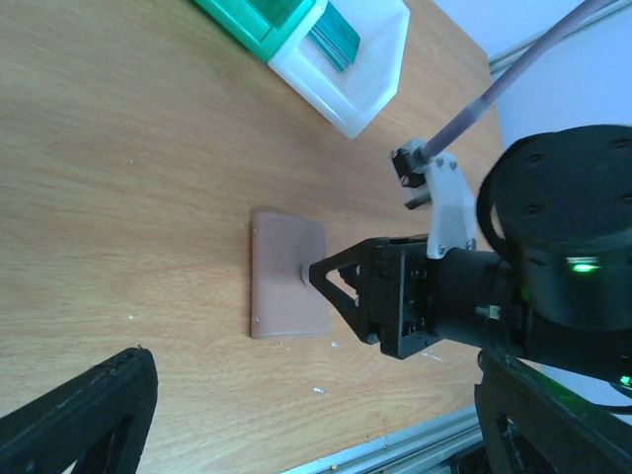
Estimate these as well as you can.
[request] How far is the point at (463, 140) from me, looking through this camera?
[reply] approx. 677 millimeters
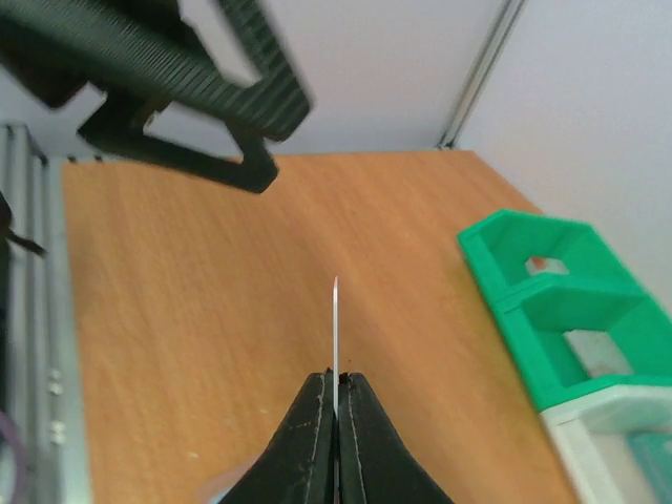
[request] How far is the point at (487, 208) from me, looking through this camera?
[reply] approx. 676 millimeters
